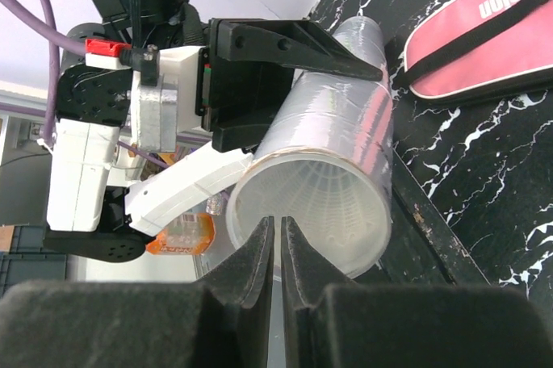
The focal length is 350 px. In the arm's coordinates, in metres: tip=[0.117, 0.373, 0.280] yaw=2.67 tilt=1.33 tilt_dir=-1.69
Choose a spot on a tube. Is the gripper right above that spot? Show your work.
Tube: pixel (316, 178)
Going straight down, the gripper lands at: (535, 251)
Offset right in the picture ~ -0.010 m
Offset up in the picture ~ 0.028 m
Picture right, in the arm's axes = (cos(yaw), sin(yaw)) = (cos(2.67), sin(2.67)) = (-0.891, 0.454)
Picture up, in the arm's axes = (-sin(yaw), cos(yaw)) = (-0.454, -0.891)
Move = offset right * picture right + offset up * picture up = -0.010 * (-0.891, 0.454) + 0.028 * (-0.454, -0.891) = (-0.004, -0.029) m
Goal = tip + move = (0.117, 0.373) + (-0.004, -0.029) = (0.113, 0.344) m
Distance to move = sqrt((-0.004)**2 + (-0.029)**2) = 0.029 m
Lined up (within 0.02 m)? 0.029 >= 0.02, so no
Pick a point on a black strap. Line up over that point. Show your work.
Black strap: pixel (452, 51)
Going straight down, the gripper lands at: (535, 251)
Offset right in the picture ~ -0.029 m
Offset up in the picture ~ 0.203 m
Picture right, in the arm's axes = (cos(yaw), sin(yaw)) = (cos(2.67), sin(2.67)) = (-0.891, 0.454)
Picture up, in the arm's axes = (-sin(yaw), cos(yaw)) = (-0.454, -0.891)
Move = offset right * picture right + offset up * picture up = -0.029 * (-0.891, 0.454) + 0.203 * (-0.454, -0.891) = (-0.066, -0.194) m
Goal = tip + move = (0.117, 0.373) + (-0.066, -0.194) = (0.051, 0.179) m
Distance to move = sqrt((-0.066)**2 + (-0.194)**2) = 0.205 m
Lined up already (within 0.02 m)? 0.205 >= 0.02, so no
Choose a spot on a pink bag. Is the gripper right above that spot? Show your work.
Pink bag: pixel (523, 36)
Going straight down, the gripper lands at: (535, 251)
Offset right in the picture ~ 0.031 m, after correcting for the viewing angle (in raw pixels, the point is left of the landing spot)
Offset up in the picture ~ 0.186 m
Picture right, in the arm's axes = (cos(yaw), sin(yaw)) = (cos(2.67), sin(2.67)) = (-0.891, 0.454)
Picture up, in the arm's axes = (-sin(yaw), cos(yaw)) = (-0.454, -0.891)
Move = offset right * picture right + offset up * picture up = 0.031 * (-0.891, 0.454) + 0.186 * (-0.454, -0.891) = (-0.112, -0.152) m
Goal = tip + move = (0.117, 0.373) + (-0.112, -0.152) = (0.005, 0.221) m
Distance to move = sqrt((-0.112)**2 + (-0.152)**2) = 0.189 m
Lined up (within 0.02 m)? 0.189 >= 0.02, so no
